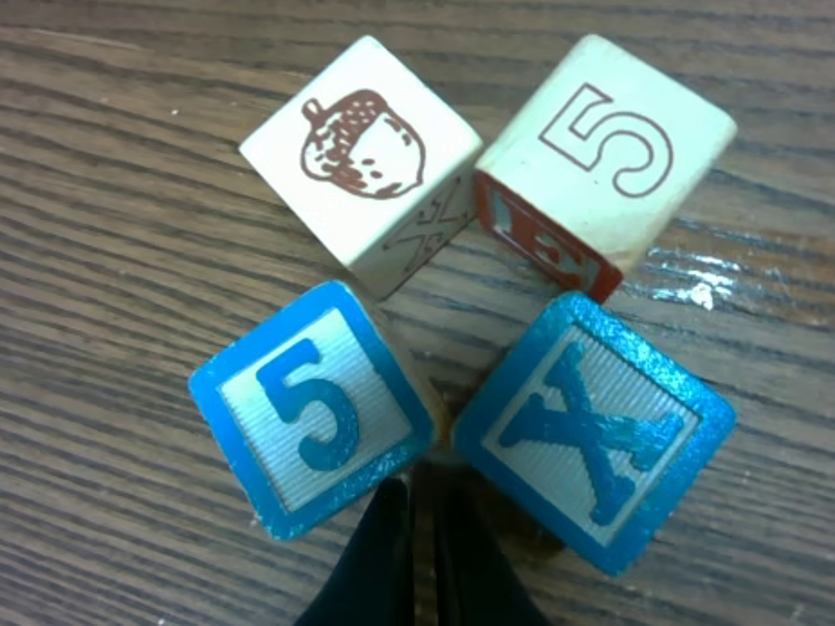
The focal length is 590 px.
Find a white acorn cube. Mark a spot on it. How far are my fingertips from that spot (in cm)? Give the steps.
Where the fingertips would meet: at (437, 513), depth ≈ 9.5 cm
White acorn cube: at (365, 148), depth ≈ 9.6 cm
Ahead = object depth − fingertip depth = 9.6 − 9.5 = 0.1 cm
Right of the fingertips ≈ -1.2 cm
Down from the fingertips ≈ -6.0 cm
Straight-line distance = √(ahead² + right² + down²) = √(0.1² + (-1.2)² + (-6.0)²) = 6.1 cm
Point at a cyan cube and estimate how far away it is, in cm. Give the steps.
Pixel: (594, 428)
Edge pixels: (503, 362), (680, 499)
Apparent size = √((680 − 503)² + (499 − 362)²) = 224 px
Actual size ≈ 3.1 cm
Distance from the camera = focal length × actual size / apparent size = 590 × 3.1 / 224 = 8.2 cm
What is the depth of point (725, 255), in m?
0.116
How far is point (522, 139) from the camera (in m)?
0.093
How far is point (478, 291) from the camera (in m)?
0.121
